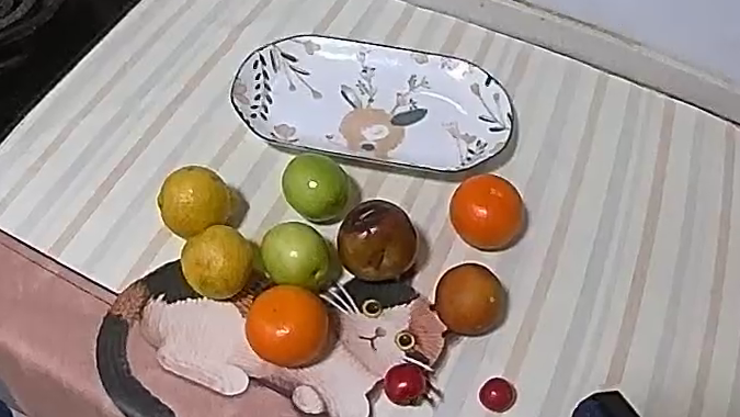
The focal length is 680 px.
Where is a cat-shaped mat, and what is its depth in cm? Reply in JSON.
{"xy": [198, 333], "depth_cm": 53.8}
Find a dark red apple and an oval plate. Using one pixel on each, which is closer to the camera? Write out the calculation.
Dark red apple: pixel (377, 239), depth ≈ 52.2 cm
Oval plate: pixel (476, 141), depth ≈ 63.3 cm
Comparison: 52.2 < 63.3
Answer: dark red apple
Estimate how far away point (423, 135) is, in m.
0.645
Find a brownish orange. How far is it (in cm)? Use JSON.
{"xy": [470, 300], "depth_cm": 49.6}
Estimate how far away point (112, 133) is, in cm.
67.2
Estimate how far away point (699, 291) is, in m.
0.536
